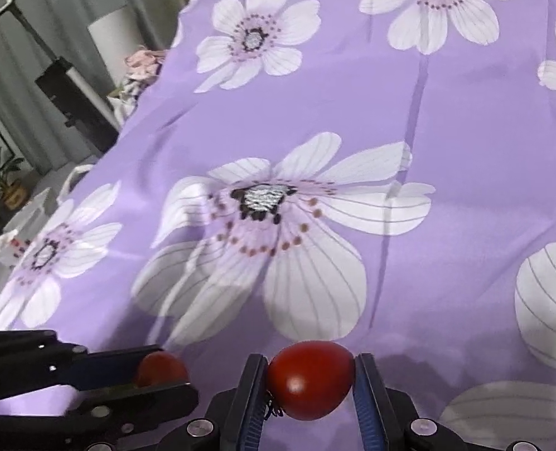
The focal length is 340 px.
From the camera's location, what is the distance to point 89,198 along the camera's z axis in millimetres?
419

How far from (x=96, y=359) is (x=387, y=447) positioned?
0.137 metres

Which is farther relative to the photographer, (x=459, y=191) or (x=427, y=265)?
(x=459, y=191)

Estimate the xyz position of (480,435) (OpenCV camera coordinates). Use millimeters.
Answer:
(95, 96, 118)

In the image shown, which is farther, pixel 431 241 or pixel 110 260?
pixel 110 260

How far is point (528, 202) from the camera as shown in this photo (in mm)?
187

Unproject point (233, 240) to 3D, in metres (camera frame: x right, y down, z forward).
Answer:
(-0.034, 0.011, 0.261)

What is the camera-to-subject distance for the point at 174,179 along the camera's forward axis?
0.371 meters

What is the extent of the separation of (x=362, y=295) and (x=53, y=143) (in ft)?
7.284

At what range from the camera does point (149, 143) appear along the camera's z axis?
0.451 m

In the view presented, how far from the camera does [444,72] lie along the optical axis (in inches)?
15.53

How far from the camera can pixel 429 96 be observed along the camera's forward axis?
360mm

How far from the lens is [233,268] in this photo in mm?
248

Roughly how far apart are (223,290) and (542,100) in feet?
1.342

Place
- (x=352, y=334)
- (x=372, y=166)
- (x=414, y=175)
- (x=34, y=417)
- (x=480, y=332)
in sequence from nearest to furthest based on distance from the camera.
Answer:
(x=34, y=417) < (x=480, y=332) < (x=352, y=334) < (x=414, y=175) < (x=372, y=166)

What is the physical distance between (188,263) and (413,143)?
222 millimetres

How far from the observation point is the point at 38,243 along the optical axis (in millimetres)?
397

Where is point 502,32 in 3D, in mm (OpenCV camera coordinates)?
(308, -299, 363)

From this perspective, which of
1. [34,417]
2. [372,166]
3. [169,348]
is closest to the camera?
[34,417]

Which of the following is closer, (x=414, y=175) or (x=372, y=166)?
(x=414, y=175)

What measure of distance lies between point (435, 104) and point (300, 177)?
18.7 cm

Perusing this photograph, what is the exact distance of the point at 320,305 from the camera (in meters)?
0.208

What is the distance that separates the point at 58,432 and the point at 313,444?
12.1 cm
